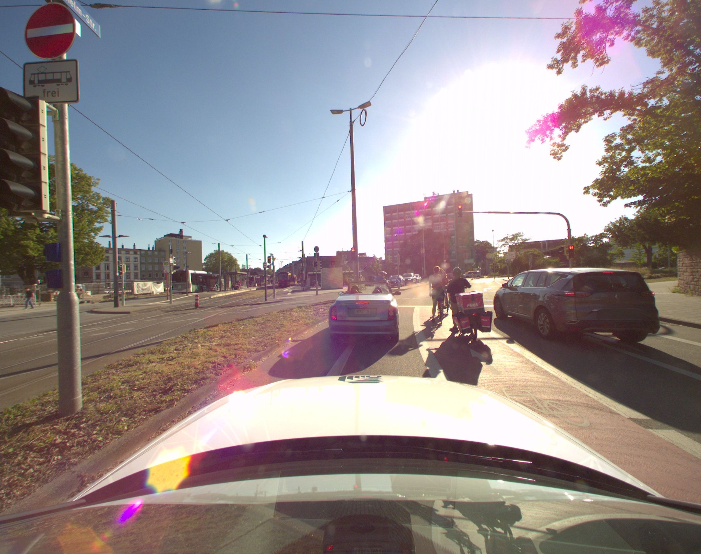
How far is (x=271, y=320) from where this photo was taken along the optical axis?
8540 mm

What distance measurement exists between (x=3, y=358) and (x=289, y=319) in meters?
6.38

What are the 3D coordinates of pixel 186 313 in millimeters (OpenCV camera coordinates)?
(-8478, 1873, 13849)

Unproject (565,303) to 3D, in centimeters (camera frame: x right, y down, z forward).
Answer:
(454, 56, 548)

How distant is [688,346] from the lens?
17.1 feet

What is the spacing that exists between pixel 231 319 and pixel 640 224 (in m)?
20.7

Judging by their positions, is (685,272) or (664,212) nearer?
(664,212)

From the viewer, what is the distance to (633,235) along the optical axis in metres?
14.1

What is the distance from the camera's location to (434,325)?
8.04m

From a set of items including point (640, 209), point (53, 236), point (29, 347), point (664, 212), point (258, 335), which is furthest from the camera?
point (53, 236)

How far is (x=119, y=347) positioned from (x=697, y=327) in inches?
600

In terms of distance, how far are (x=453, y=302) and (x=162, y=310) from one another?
1676cm

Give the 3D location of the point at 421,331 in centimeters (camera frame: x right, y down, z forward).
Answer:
(193, 147, 721)

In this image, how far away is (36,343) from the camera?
779cm

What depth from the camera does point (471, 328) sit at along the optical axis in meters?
6.48

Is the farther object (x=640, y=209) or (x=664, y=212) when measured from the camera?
(x=640, y=209)

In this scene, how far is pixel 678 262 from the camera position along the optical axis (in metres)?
15.4

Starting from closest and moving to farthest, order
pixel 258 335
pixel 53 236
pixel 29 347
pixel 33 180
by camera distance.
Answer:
pixel 33 180 → pixel 258 335 → pixel 29 347 → pixel 53 236

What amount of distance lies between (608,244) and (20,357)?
10182cm

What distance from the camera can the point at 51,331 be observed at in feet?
32.7

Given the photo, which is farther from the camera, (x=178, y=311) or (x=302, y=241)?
(x=302, y=241)

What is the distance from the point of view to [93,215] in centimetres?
4460

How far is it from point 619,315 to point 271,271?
20.6 meters
